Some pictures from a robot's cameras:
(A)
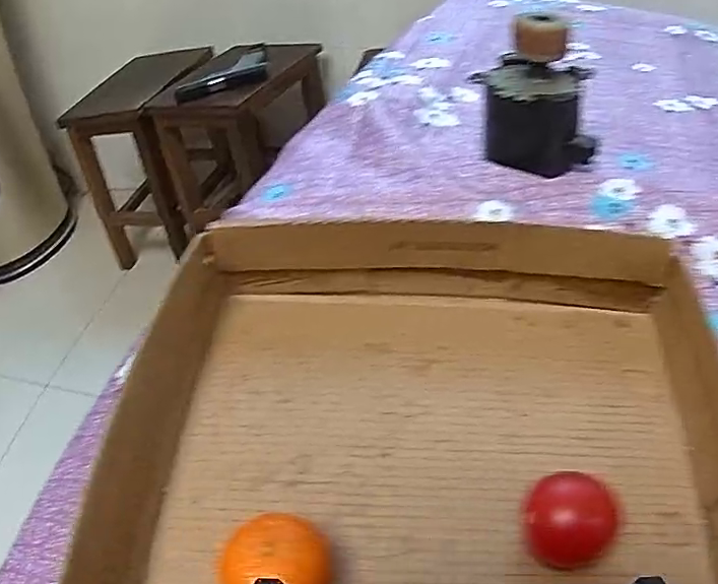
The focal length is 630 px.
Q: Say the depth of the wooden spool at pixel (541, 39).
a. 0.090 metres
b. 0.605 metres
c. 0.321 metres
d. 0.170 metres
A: c
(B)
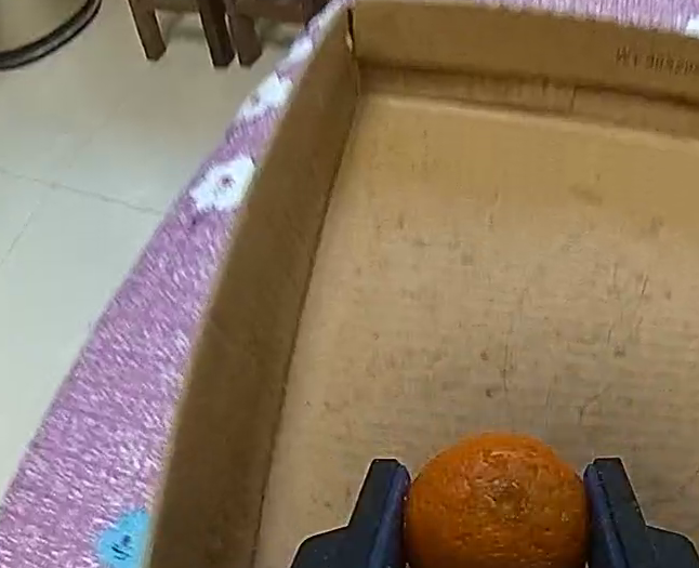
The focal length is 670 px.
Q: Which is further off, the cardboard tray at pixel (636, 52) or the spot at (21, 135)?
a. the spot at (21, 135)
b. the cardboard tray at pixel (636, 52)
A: a
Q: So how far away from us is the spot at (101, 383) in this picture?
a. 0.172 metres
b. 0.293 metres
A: a
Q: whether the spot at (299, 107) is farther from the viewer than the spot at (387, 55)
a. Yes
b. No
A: b
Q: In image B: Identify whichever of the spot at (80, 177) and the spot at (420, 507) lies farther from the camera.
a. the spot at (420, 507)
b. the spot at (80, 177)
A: b
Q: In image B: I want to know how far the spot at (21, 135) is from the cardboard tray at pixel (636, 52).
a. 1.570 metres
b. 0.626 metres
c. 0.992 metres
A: a
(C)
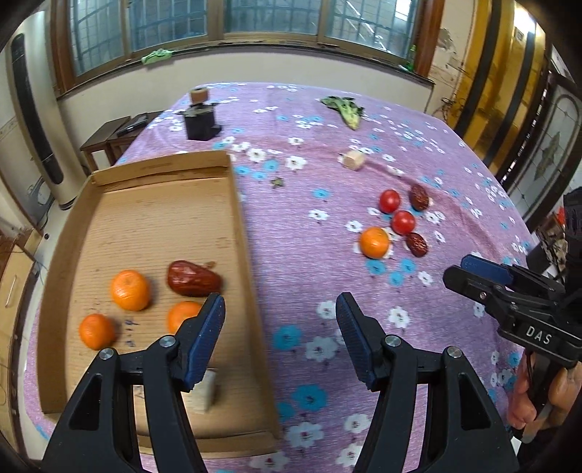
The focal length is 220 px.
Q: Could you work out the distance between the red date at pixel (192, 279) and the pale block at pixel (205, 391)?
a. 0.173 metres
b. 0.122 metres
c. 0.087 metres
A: c
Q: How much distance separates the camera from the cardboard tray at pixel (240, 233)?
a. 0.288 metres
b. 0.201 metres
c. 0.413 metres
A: b
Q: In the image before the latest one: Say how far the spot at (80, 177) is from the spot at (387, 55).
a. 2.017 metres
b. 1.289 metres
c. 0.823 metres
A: b
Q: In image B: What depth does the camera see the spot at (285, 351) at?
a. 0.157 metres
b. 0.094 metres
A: a
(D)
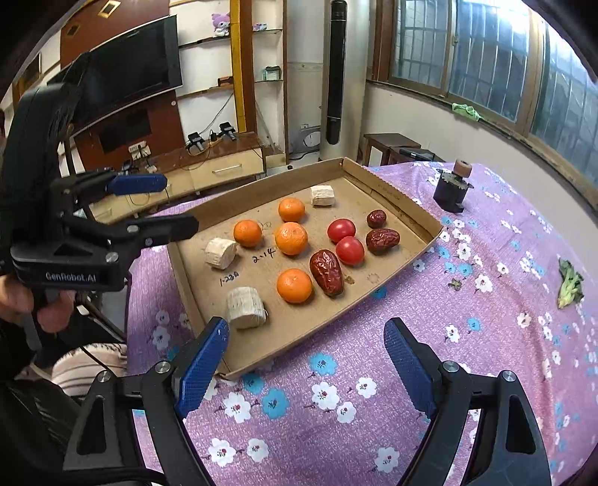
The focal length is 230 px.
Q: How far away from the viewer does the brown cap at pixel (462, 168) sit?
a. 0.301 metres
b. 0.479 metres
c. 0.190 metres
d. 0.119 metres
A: a
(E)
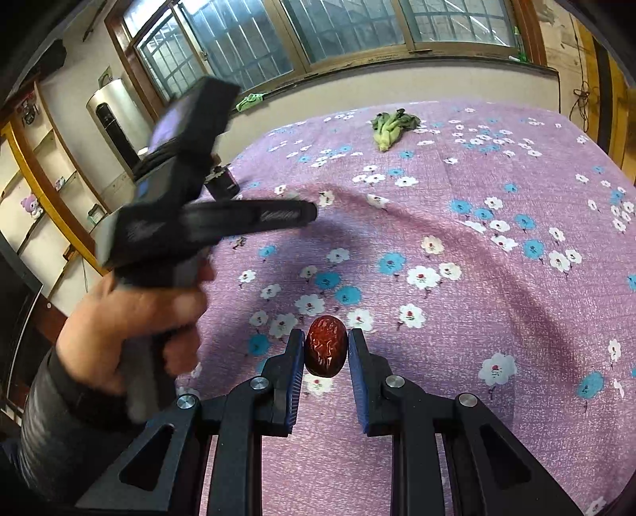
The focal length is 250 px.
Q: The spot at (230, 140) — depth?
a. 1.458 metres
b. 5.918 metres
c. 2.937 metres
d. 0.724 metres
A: a
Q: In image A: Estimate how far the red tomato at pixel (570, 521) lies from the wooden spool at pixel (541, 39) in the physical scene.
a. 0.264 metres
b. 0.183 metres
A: a
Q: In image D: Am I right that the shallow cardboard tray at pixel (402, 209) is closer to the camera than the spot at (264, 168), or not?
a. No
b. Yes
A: b
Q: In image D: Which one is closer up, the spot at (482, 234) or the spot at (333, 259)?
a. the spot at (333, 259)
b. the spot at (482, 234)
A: a
